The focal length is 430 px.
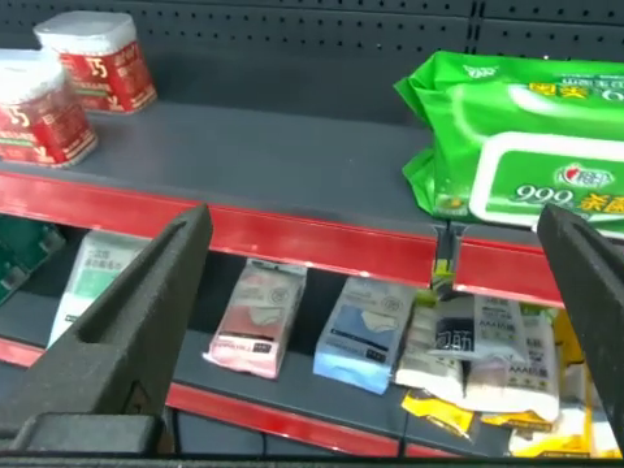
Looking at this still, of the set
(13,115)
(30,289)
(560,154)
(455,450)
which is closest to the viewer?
(560,154)

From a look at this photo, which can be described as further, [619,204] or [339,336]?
[339,336]

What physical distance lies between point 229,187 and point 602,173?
273 millimetres

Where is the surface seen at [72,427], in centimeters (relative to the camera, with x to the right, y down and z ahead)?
(-3.6, 2.9, 6.6)

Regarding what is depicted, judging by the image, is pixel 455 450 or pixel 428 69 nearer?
pixel 428 69

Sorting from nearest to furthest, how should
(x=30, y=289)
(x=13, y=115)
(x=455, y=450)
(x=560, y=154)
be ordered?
(x=560, y=154), (x=13, y=115), (x=455, y=450), (x=30, y=289)

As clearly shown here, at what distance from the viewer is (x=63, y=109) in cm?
38.7

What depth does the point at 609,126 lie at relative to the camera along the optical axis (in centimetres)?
22.3

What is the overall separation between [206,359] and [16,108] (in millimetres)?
479

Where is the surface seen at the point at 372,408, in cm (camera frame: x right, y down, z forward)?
(9.5, 27.2, 65.6)

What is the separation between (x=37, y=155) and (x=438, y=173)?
35.3 centimetres

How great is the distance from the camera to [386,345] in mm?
672

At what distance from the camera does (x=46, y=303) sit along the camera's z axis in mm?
828

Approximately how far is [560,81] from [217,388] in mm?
629

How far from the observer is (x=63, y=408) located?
7.0 cm

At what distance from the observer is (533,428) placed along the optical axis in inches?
23.79

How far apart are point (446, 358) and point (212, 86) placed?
51.6 cm

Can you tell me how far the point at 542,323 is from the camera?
660 mm

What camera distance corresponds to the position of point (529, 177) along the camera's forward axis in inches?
10.02

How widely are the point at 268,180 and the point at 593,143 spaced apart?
24.1 cm

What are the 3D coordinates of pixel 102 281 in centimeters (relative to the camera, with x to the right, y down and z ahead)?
(-35.5, 8.1, 75.0)

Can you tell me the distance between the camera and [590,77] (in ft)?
0.80

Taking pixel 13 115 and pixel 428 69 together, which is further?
pixel 13 115
